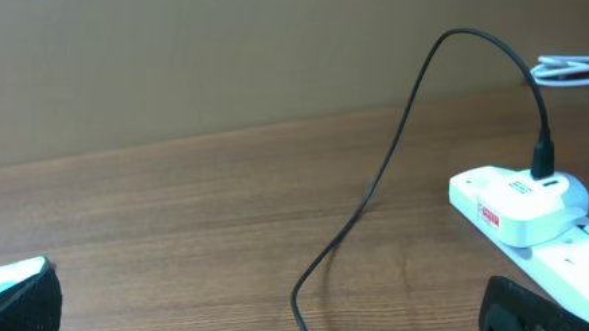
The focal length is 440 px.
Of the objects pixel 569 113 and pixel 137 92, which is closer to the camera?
pixel 569 113

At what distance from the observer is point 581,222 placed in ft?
1.057

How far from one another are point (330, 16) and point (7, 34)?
44.1 cm

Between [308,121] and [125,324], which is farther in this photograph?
[308,121]

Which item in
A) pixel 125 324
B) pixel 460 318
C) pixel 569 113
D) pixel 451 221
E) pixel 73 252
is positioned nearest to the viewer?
pixel 460 318

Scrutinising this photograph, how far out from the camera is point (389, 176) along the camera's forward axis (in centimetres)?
45.7

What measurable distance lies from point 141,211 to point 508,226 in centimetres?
36.0

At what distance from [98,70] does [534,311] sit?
0.624 metres

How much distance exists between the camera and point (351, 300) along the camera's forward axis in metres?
0.328

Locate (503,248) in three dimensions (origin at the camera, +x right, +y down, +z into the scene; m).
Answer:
(0.158, 0.062, 0.342)

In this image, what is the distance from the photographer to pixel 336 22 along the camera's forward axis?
566 mm

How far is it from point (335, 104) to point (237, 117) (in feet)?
0.468

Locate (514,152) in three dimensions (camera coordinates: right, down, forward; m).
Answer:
(0.225, -0.014, 0.458)

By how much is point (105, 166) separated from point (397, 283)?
0.439 m

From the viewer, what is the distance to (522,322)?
8.4 centimetres

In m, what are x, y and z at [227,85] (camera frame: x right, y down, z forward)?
(-0.094, -0.113, 0.606)

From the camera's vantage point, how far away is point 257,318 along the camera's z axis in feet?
1.073

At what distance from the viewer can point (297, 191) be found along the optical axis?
46.3cm

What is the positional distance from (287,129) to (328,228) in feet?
0.735

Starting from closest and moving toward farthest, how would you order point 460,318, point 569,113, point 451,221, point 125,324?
point 460,318
point 125,324
point 451,221
point 569,113

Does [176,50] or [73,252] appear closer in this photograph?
[73,252]

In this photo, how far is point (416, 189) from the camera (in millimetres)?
431

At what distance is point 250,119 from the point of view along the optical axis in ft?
2.072
